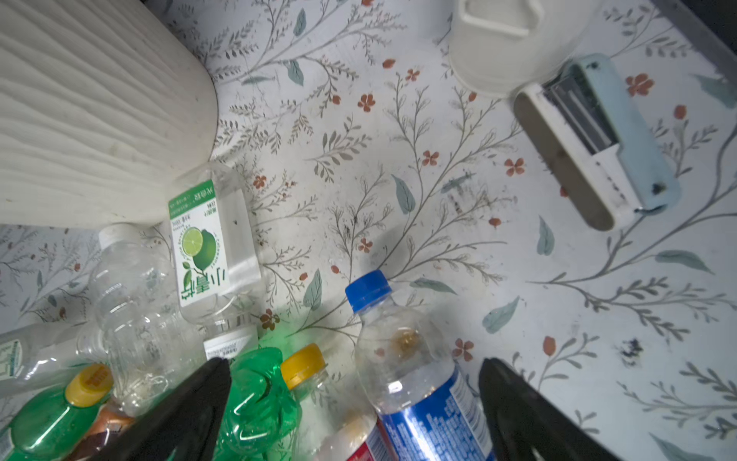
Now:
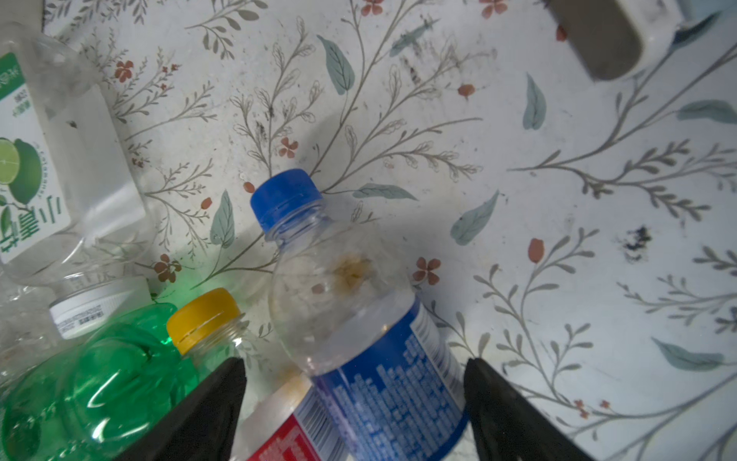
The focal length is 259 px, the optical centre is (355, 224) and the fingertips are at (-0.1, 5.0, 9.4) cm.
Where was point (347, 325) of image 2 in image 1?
[403, 381]
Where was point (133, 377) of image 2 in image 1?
[260, 399]
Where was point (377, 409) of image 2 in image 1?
[426, 443]
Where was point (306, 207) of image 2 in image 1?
[382, 297]
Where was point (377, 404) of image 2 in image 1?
[426, 440]
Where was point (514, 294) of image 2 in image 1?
[532, 378]
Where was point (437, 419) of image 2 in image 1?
[467, 458]
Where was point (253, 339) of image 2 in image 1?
[328, 383]
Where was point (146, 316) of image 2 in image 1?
[266, 357]
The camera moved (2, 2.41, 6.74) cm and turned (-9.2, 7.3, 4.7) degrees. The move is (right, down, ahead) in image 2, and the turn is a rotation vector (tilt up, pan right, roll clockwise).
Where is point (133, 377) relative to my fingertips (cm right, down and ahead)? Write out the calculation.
Match in image 1: (260, 399)
Lens distortion: small
With the camera's turn undone = (260, 399) rotated by (9.2, -7.3, -4.7) degrees = (244, 359)
Shift in x = 244 - 133 = 111 px
Pixels from centre = 244 - 355 = -111 px
Depth = (focal length × move right - pixels from centre × move ahead) / shift = (259 × 2 - (-111) × 6.74) / 111 = (518 - (-748.14)) / 111 = 1266.14 / 111 = 11.4 cm
Right of the camera ≈ -9.8 cm
Down from the camera ≈ 6.3 cm
From the fingertips = (right, down, depth) - fingertips = (-9.8, 6.3, 11.4) - (-0.1, 5.0, 9.4) = (-9.7, 1.3, 2.0) cm
Between the fingers? no
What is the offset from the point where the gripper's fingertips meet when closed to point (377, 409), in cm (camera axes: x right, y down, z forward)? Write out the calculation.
Match in image 1: (426, 443)
Lens distortion: small, but non-square pixels can throw off triangulation
Estimated depth ≈ 8.6 cm
Right of the camera ≈ 0.7 cm
Down from the camera ≈ 5.7 cm
From the fingertips = (right, down, depth) - fingertips = (0.7, 5.7, 8.6) - (-0.1, 5.0, 9.4) = (0.8, 0.7, -0.8) cm
Between the fingers? yes
